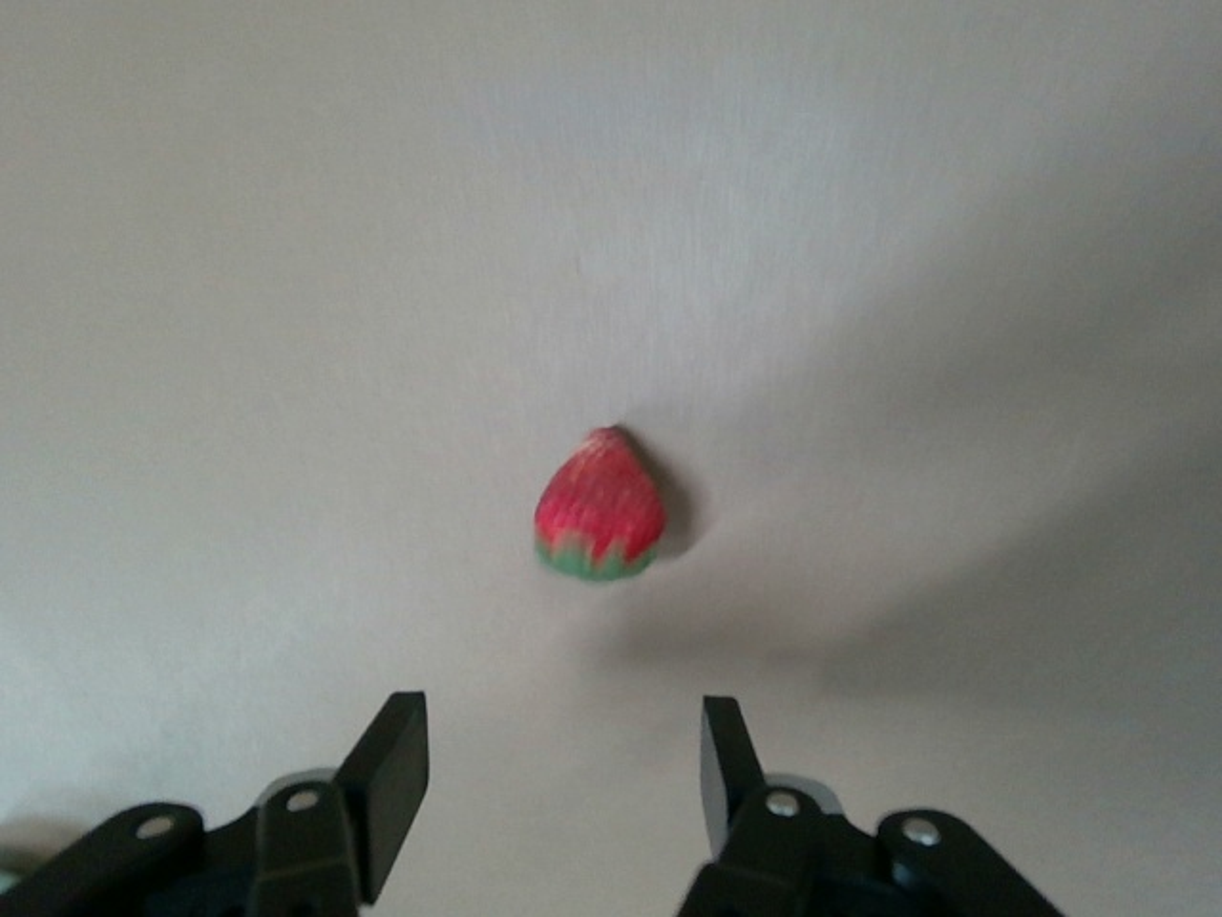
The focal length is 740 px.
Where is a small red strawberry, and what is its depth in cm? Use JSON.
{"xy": [600, 516], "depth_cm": 17.6}
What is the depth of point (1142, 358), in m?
0.144
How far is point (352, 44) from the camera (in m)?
0.191
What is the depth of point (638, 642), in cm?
19.8
